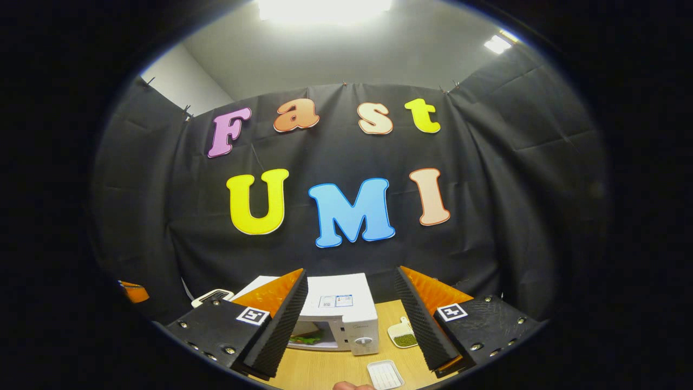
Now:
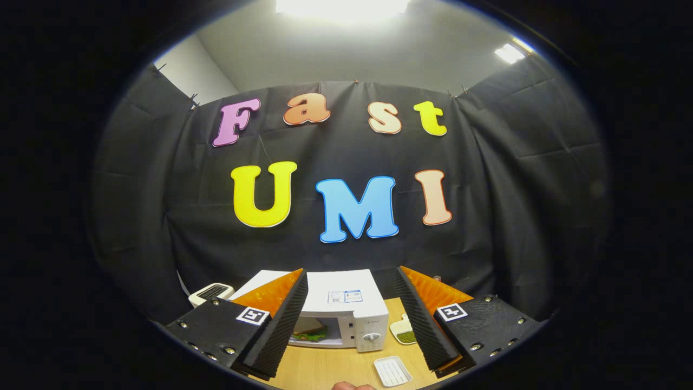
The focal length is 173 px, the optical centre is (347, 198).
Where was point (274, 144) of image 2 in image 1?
[266, 152]
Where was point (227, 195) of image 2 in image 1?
[224, 205]
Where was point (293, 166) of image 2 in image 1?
[285, 173]
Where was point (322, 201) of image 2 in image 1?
[316, 207]
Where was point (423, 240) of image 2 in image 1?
[421, 241]
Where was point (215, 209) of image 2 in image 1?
[214, 219]
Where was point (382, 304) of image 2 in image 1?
[373, 308]
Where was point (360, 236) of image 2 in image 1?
[356, 240]
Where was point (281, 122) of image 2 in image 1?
[271, 130]
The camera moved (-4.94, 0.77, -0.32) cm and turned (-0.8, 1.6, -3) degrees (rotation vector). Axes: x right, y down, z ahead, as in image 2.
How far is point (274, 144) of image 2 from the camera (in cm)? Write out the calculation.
Match in image 1: (266, 152)
Lens distortion: too large to triangulate
Estimated depth ≈ 70.7 cm
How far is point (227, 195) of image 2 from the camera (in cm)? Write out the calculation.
Match in image 1: (224, 205)
Lens distortion: too large to triangulate
Estimated depth ≈ 64.8 cm
